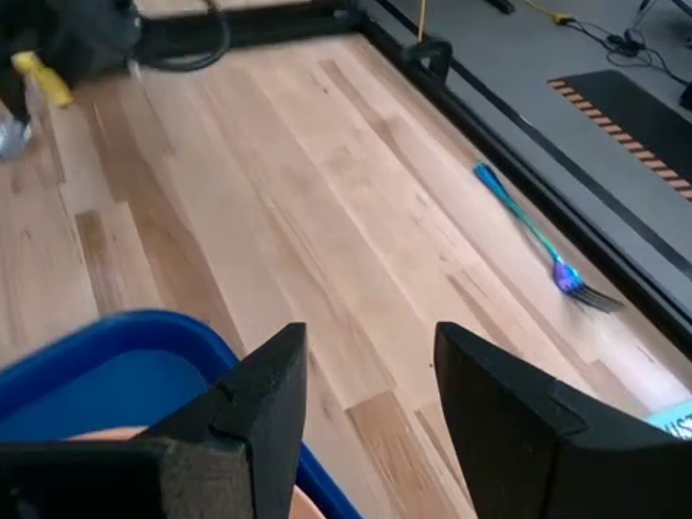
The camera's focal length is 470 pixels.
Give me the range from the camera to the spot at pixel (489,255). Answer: The camera sees the spot at pixel (489,255) at a depth of 42.9 cm.
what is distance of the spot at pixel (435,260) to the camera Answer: Measured from the camera, the spot at pixel (435,260) is 41.7 cm away.
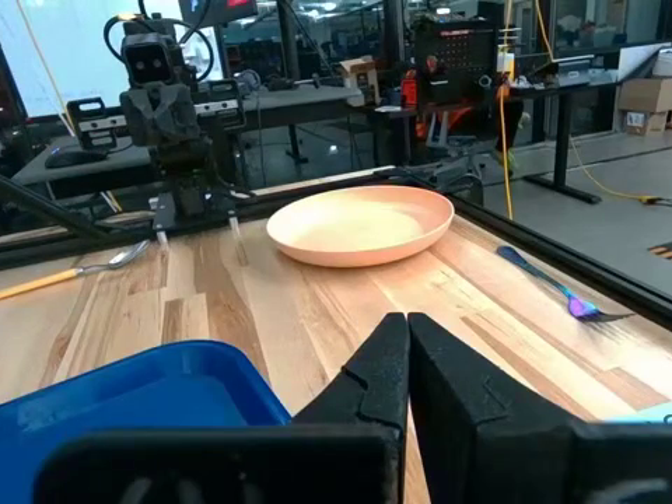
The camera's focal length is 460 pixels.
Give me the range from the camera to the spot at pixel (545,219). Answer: The camera sees the spot at pixel (545,219) at a depth of 309.0 cm.
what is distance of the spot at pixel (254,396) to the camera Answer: Measured from the camera, the spot at pixel (254,396) is 33.2 cm away.
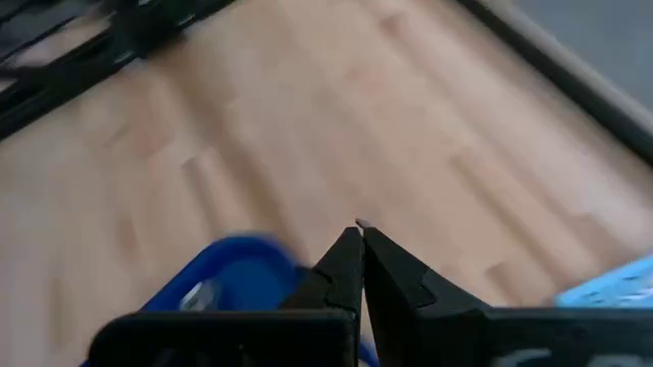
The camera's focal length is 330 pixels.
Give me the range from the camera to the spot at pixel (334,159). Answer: The camera sees the spot at pixel (334,159) at a depth of 37.8 cm.
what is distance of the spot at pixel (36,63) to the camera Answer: Measured from the camera, the spot at pixel (36,63) is 54.6 cm away.
